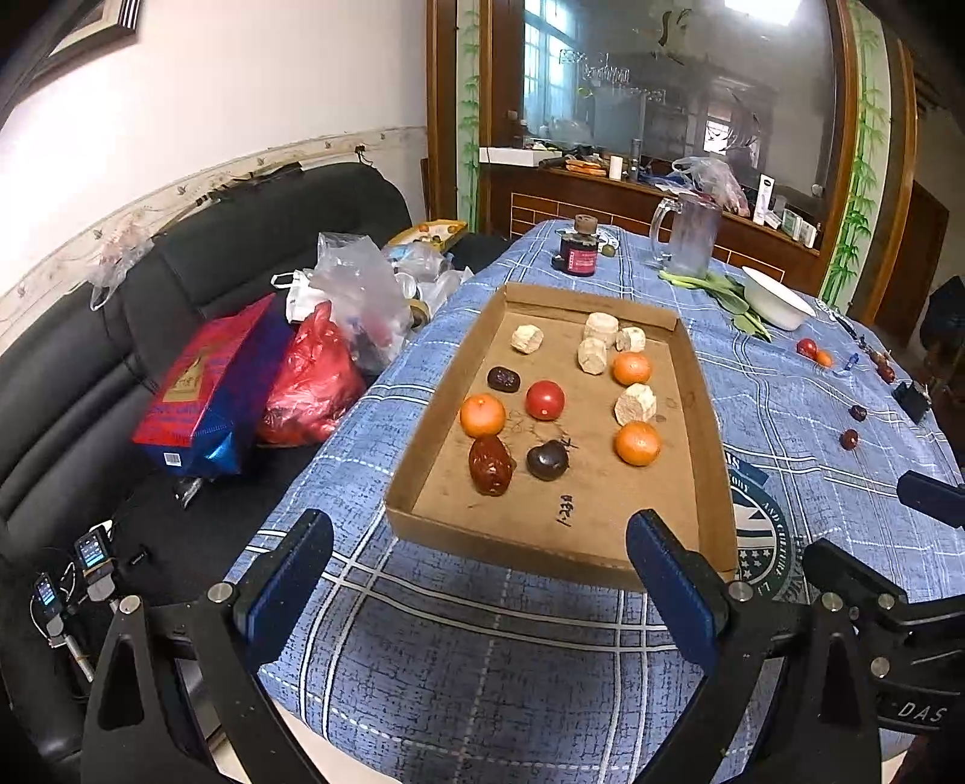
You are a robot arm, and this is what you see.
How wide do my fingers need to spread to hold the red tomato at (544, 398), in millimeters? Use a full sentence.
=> The physical width of the red tomato at (544, 398) comes out to 29 millimeters.
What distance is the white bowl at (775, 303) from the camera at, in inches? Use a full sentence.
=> The white bowl at (775, 303) is at a depth of 16.1 inches.
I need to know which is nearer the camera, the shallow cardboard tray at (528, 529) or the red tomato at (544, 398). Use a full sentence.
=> Of the shallow cardboard tray at (528, 529) and the red tomato at (544, 398), the shallower in depth is the shallow cardboard tray.
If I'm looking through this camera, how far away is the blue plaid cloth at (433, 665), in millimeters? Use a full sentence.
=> Seen from the camera, the blue plaid cloth at (433, 665) lies at a depth of 148 millimeters.
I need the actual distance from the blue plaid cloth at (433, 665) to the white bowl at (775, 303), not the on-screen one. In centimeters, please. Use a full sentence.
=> The 3D distance between the blue plaid cloth at (433, 665) and the white bowl at (775, 303) comes to 60.3 centimeters.
